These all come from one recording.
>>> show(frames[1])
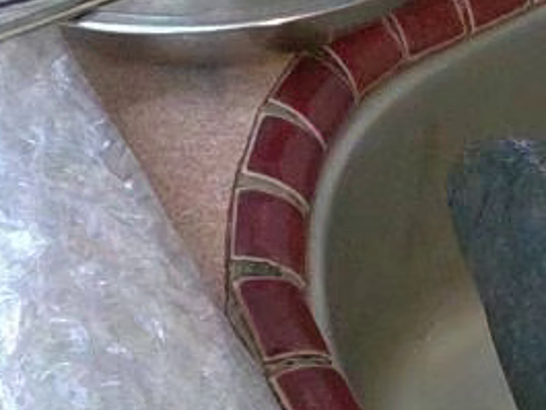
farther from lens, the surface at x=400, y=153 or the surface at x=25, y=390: The surface at x=400, y=153
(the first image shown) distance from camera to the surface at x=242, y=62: 19 cm
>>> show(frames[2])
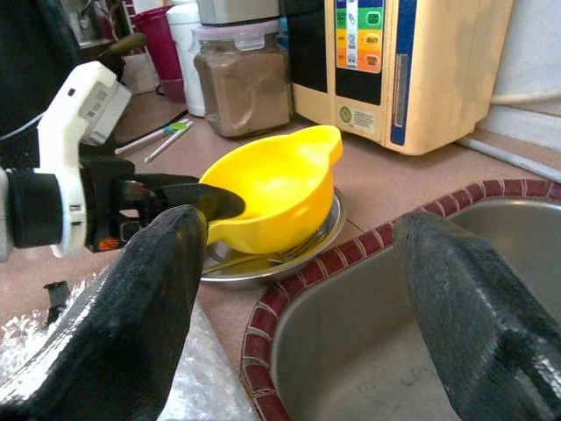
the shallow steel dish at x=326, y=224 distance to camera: 28 cm
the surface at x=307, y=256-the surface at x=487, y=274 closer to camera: The surface at x=487, y=274
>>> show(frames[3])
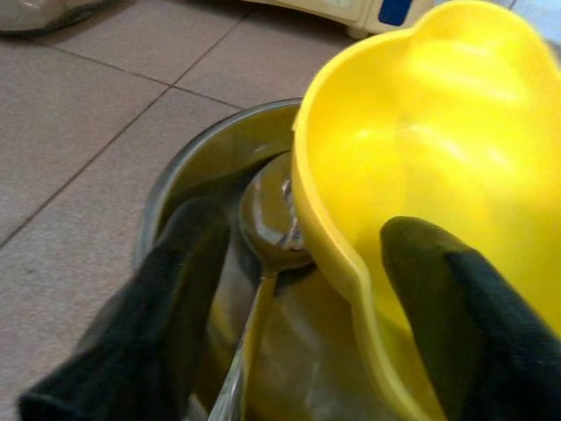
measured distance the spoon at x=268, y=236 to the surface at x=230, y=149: 5 cm
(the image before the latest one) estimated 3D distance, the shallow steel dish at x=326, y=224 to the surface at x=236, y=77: 27 cm
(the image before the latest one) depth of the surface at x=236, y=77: 45 cm
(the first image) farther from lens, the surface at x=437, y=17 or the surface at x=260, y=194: The surface at x=437, y=17
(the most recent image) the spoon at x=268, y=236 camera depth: 14 cm
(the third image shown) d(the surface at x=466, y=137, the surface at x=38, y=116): 21 cm
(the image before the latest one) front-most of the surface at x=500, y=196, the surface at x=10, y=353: The surface at x=10, y=353
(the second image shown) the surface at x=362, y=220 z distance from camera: 32 cm
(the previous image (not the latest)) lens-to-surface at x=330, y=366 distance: 32 cm
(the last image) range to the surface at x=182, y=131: 20 cm
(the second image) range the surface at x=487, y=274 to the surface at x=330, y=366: 29 cm
